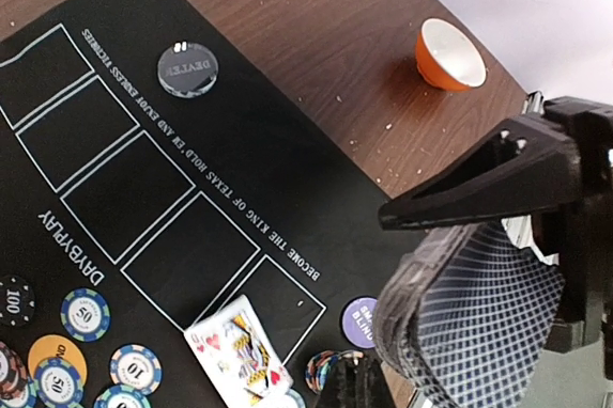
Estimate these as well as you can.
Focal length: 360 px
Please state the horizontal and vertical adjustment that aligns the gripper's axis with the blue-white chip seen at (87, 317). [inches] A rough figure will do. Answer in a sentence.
It's 8 inches to the left and 3 inches down in the gripper's frame.
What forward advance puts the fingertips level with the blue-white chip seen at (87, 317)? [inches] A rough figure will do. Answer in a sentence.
The approach depth from the fingertips to the blue-white chip seen at (87, 317) is about 3 inches.
